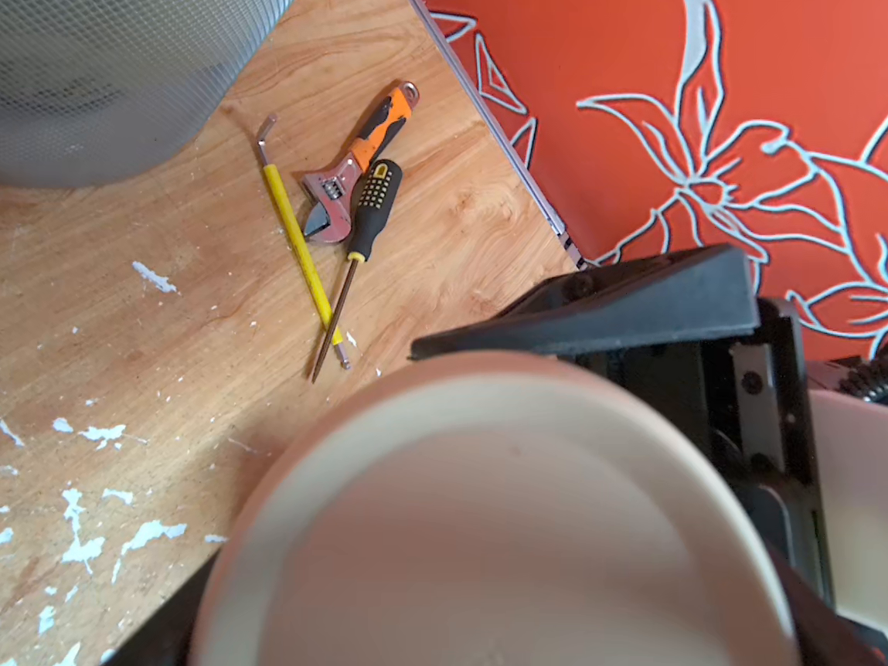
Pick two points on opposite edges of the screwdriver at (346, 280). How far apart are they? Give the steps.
True span: about 18.7 cm
Edges: (313, 382), (387, 160)
Span in the image = sqrt((387 - 313)^2 + (382 - 160)^2) = 234 px
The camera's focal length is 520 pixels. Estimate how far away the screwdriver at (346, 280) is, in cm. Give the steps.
Distance = focal length * true span / span in the image = 520 * 18.7 / 234 = 41.6 cm
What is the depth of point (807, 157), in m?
0.540
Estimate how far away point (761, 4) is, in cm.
49.7
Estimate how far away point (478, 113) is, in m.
0.607
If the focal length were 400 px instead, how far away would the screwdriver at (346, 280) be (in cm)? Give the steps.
Distance = focal length * true span / span in the image = 400 * 18.7 / 234 = 32.0 cm
